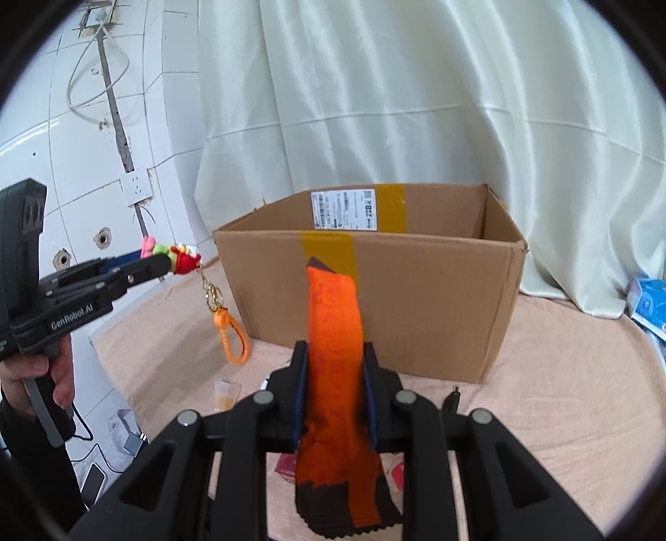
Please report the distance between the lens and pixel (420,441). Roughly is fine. Maybe 2 inches.
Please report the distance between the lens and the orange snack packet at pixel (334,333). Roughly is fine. Maybe 4 inches.
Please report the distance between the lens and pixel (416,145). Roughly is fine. Maybe 15 inches.
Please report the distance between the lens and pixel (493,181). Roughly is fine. Maybe 12 inches.
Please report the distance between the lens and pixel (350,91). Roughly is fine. Maybe 14 inches.
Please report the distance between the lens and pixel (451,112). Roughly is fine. Maybe 12 inches.
